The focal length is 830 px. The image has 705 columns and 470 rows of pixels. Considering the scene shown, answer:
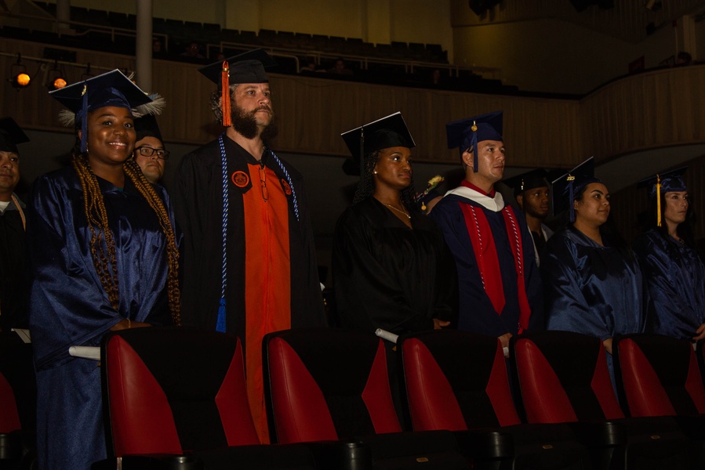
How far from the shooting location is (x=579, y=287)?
4.23 metres

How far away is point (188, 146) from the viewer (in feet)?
31.6

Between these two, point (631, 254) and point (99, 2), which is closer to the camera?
point (631, 254)

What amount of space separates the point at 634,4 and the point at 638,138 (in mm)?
3557

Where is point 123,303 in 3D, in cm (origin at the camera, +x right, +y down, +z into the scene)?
(-75, 22, 269)

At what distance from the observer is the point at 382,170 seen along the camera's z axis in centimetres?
391

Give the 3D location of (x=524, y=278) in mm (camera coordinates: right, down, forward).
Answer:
(835, 212, 4031)

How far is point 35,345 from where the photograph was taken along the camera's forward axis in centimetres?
255

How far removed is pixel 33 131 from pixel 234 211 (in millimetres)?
6582

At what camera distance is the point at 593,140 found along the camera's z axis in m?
10.9

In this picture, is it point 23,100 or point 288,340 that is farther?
point 23,100

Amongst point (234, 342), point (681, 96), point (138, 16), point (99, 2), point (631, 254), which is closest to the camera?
point (234, 342)

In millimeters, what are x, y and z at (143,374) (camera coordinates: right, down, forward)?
(-550, 368, 2157)

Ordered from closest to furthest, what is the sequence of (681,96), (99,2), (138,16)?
(138,16) < (681,96) < (99,2)

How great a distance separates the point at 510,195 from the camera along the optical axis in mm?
10050

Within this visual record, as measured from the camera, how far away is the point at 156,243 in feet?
9.25

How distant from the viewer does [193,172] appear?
3209 millimetres

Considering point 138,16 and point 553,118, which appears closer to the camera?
point 138,16

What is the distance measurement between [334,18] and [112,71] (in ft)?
45.0

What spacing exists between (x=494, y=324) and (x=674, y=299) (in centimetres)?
152

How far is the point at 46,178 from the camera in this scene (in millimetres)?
2745

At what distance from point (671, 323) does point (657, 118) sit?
19.9 feet

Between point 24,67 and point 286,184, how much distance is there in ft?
21.8
